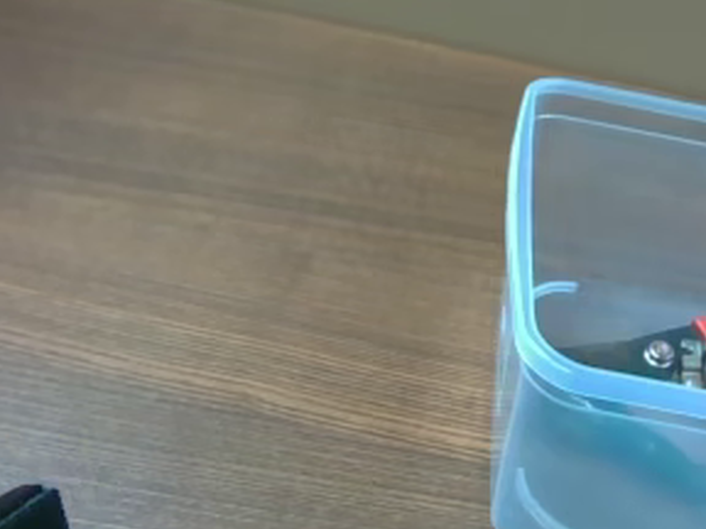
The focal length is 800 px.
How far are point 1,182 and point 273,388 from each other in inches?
7.50

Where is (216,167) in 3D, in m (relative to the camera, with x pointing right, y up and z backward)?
(-0.072, 0.053, -0.442)

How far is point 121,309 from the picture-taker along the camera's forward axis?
351mm

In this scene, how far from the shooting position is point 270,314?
13.98 inches

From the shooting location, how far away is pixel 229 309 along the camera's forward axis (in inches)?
14.01

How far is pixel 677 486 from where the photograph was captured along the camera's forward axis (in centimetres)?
22.9

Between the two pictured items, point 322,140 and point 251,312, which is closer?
point 251,312

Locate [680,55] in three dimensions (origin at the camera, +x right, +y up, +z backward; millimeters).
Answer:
(248, 159, -573)

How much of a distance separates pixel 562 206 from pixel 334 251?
0.368 ft

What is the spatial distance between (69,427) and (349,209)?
0.180 m

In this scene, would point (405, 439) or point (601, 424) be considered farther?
point (405, 439)

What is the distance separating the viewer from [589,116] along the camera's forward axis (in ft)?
1.108

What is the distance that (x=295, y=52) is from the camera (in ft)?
1.849

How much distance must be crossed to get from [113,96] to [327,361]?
246 mm

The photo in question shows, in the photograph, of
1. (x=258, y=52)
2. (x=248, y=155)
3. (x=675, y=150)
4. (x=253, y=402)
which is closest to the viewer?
(x=253, y=402)

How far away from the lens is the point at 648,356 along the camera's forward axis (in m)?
0.337

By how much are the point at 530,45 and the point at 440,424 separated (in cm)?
38.0

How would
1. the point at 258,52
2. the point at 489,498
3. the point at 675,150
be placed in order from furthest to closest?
the point at 258,52 → the point at 675,150 → the point at 489,498

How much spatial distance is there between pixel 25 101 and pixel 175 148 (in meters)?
0.095

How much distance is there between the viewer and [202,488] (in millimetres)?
284

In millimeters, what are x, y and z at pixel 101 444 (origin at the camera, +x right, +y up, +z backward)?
(-88, -64, -296)

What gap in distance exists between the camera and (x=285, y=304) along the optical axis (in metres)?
0.360
